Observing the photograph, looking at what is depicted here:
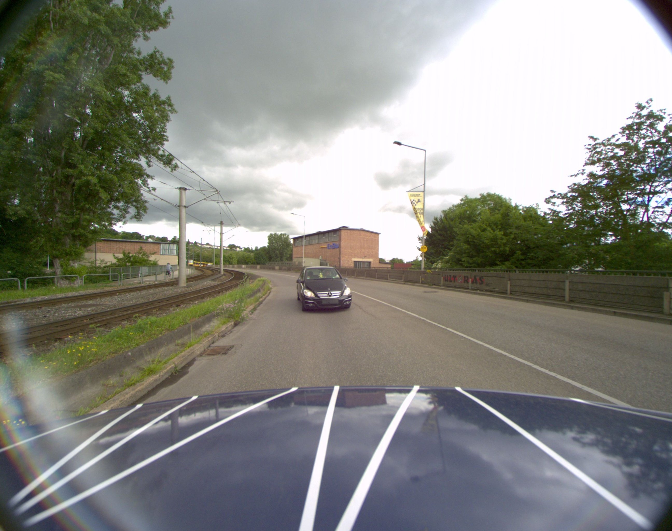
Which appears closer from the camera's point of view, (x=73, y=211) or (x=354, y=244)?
(x=73, y=211)

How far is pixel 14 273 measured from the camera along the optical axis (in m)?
15.3

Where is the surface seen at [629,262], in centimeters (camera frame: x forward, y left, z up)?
(984, -1217, 25)

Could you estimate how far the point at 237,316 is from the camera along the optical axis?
6.48 meters

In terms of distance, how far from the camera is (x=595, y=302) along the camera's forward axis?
6985mm

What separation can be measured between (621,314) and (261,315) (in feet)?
34.6

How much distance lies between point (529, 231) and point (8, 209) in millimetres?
34772

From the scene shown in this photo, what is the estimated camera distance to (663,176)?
962cm

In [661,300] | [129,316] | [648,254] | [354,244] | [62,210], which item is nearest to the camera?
[661,300]

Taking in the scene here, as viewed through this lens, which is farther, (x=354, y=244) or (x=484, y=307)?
(x=354, y=244)

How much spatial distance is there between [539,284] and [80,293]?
21833 mm

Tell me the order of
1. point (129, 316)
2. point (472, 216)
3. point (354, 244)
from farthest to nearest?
point (354, 244) > point (472, 216) > point (129, 316)

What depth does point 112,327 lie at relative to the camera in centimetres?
633

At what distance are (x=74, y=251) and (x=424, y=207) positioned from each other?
81.3 feet

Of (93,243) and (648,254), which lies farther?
(93,243)

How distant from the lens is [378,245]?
53.7 metres

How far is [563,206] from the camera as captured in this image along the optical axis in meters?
13.2

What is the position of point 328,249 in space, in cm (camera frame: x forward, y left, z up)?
(5175, 202, 413)

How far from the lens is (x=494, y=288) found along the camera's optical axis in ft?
34.5

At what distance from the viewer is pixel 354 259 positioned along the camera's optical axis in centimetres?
4956

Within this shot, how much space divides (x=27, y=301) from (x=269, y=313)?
37.0 feet

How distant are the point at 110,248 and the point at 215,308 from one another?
50.1 meters

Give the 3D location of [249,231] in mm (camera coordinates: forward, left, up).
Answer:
(31765, 11864, 4880)
